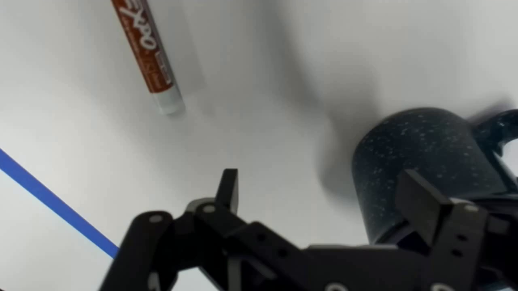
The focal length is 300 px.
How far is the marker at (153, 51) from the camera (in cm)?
18.8
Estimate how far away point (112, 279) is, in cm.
8.1
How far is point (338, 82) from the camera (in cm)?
20.4
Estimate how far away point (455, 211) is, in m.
0.114
